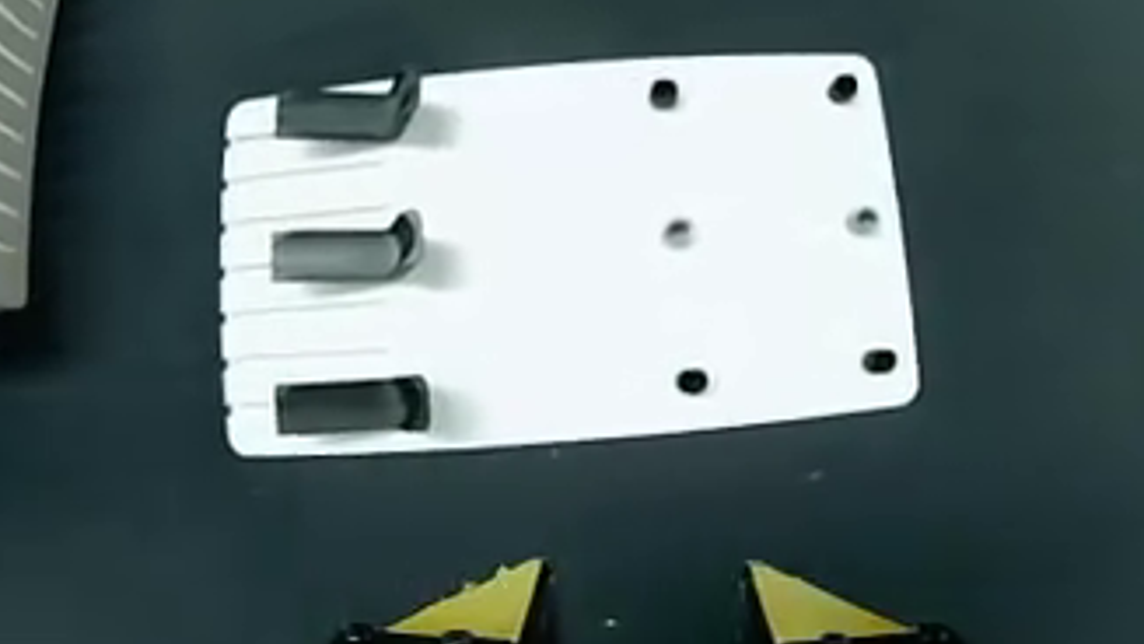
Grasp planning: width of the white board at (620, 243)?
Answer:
about 0.157 metres
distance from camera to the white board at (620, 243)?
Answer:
about 0.301 metres
